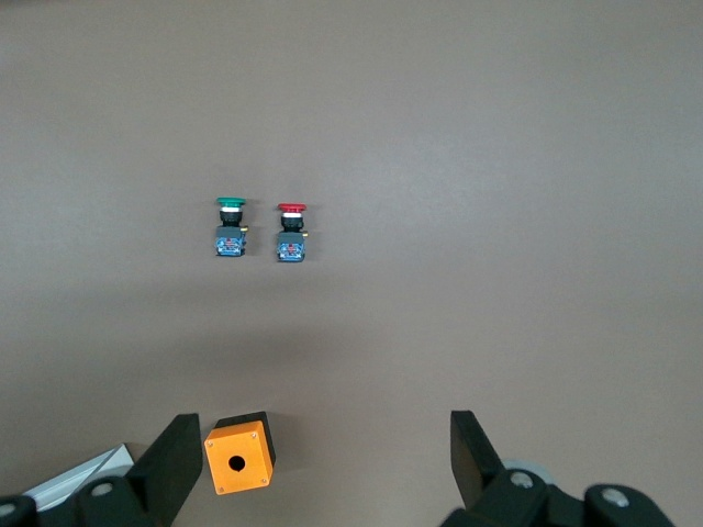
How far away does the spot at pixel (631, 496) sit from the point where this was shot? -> Its depth is about 3.7 inches.
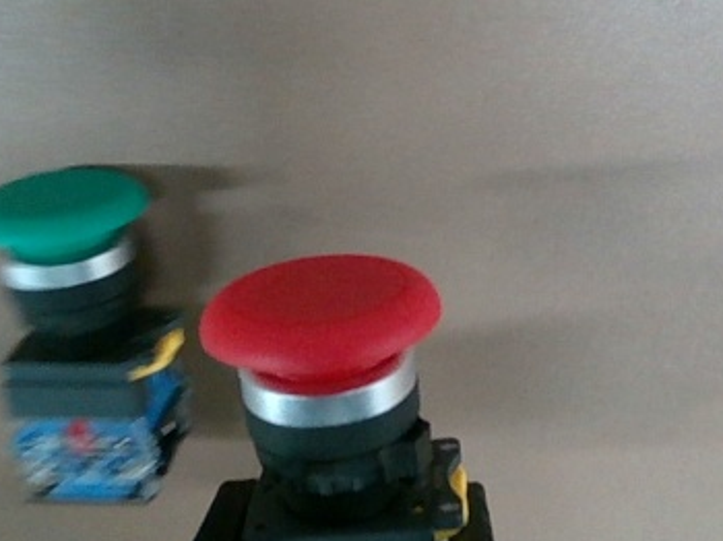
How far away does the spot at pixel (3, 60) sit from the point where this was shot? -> Its depth is about 7.9 inches.
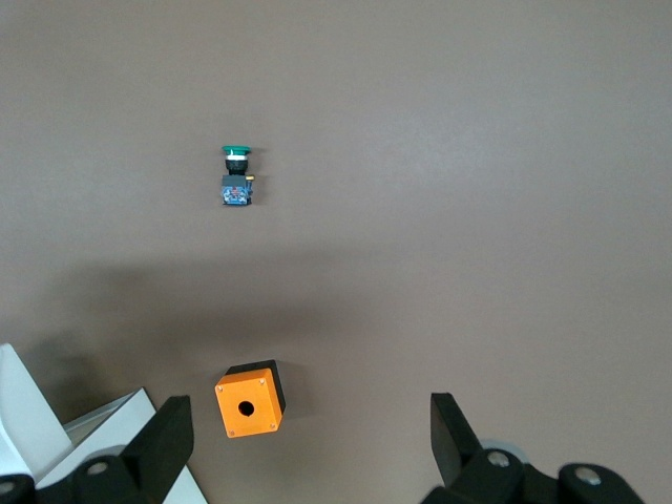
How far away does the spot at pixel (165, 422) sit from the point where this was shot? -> Its depth is about 5.0 inches.
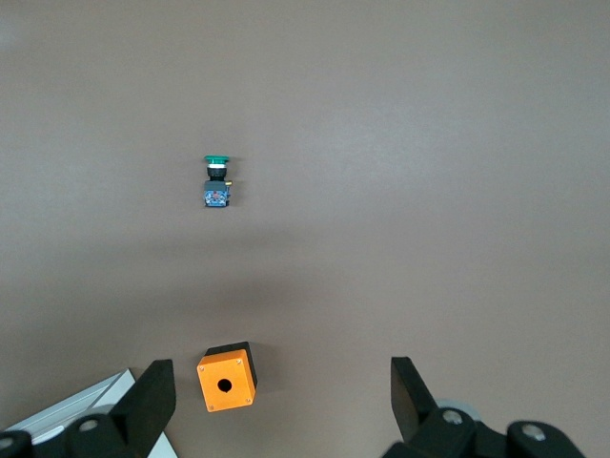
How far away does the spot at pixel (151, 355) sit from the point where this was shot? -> Its depth is about 24.8 inches.
